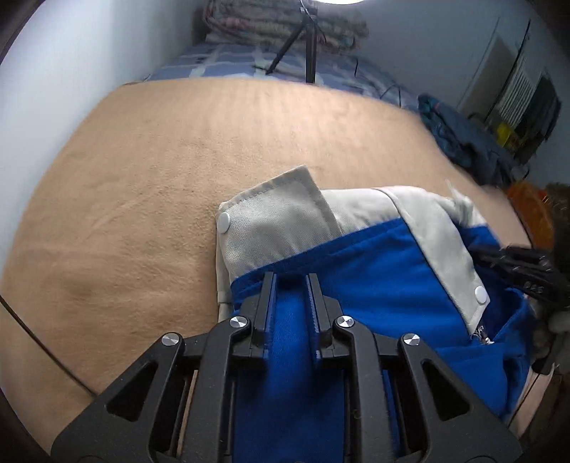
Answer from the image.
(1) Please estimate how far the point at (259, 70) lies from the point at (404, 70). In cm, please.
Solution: 155.0 centimetres
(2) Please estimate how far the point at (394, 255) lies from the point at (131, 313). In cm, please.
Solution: 17.3 centimetres
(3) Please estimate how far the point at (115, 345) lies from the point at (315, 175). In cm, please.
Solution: 20.7 centimetres
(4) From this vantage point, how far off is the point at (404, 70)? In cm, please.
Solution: 122.4 centimetres
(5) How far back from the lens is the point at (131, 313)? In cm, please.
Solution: 10.0 centimetres
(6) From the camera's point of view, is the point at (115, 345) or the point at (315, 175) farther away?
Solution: The point at (315, 175)
